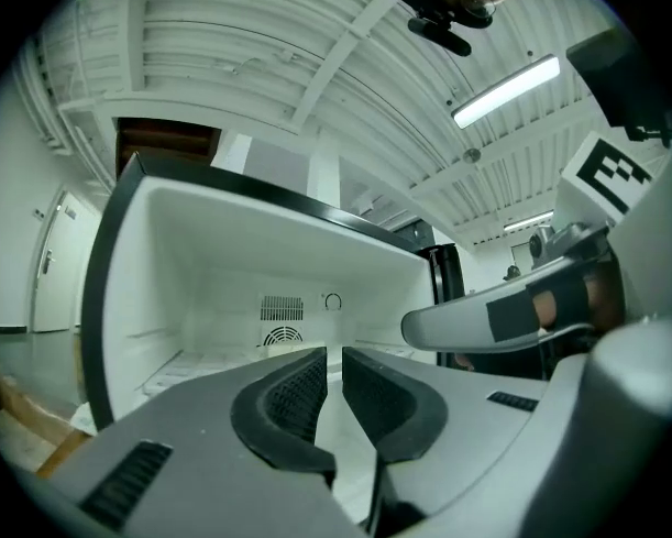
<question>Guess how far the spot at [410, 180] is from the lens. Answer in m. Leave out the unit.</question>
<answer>2.80</answer>
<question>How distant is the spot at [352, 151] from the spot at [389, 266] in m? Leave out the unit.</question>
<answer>2.42</answer>
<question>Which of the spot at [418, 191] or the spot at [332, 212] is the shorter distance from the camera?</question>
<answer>spot at [332, 212]</answer>
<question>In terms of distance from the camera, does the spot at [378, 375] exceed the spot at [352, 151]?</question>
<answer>Nope</answer>
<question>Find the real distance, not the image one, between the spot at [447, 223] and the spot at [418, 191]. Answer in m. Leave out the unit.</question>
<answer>1.54</answer>
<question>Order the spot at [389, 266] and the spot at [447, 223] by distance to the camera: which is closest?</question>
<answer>spot at [389, 266]</answer>
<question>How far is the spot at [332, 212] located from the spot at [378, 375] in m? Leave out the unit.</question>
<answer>0.18</answer>
